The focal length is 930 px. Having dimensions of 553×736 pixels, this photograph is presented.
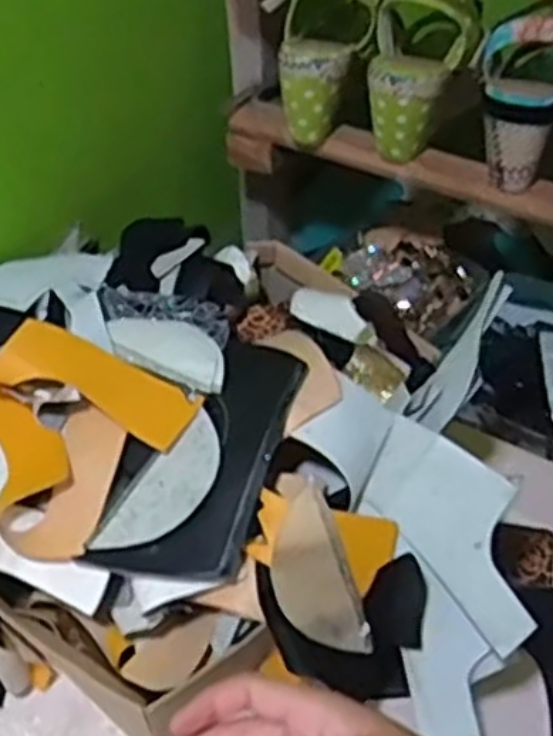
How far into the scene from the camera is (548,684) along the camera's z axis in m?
0.64

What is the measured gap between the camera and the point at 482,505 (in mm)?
552

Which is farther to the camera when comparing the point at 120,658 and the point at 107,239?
the point at 107,239

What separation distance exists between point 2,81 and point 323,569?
0.47 m

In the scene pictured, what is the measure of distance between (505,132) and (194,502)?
40.2cm

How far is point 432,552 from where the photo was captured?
1.857ft

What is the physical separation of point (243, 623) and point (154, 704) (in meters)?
0.07

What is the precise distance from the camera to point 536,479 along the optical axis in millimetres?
724

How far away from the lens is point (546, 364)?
2.948 ft

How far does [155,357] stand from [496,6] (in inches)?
16.14

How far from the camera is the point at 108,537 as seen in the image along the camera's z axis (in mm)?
550

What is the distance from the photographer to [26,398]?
60.1 cm

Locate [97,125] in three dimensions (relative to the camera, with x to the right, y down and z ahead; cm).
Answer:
(-16.8, -22.7, 85.9)

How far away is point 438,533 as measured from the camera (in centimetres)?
56.4

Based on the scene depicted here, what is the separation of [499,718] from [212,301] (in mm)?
337

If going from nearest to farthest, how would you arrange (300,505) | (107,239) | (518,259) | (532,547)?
(300,505)
(532,547)
(107,239)
(518,259)

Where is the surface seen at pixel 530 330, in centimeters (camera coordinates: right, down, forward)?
(25.4, -3.8, 96.8)

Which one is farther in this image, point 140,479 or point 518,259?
point 518,259

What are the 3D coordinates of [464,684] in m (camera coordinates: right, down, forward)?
(0.108, 0.184, 0.559)

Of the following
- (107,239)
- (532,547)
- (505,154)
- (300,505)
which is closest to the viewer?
(300,505)

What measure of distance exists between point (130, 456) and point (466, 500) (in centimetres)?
20.5

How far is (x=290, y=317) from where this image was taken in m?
0.68

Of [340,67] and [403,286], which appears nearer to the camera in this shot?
[340,67]
